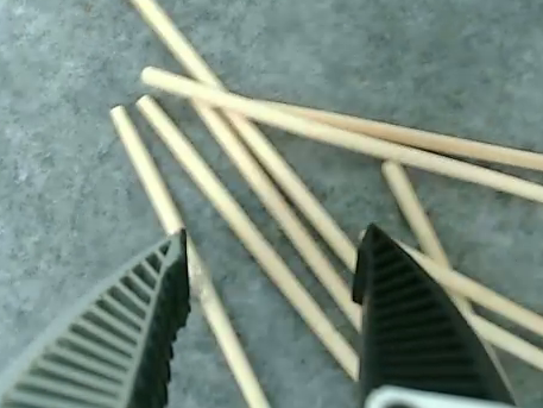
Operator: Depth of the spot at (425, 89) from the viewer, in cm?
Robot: 17.6 centimeters
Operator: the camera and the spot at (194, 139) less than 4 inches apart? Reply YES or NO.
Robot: NO
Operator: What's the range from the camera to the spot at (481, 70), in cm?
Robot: 18.0 centimeters
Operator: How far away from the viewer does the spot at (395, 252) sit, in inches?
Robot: 4.7 inches
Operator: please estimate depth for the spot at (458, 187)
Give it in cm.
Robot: 17.7 centimeters
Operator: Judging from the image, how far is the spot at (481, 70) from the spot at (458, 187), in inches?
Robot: 1.5 inches
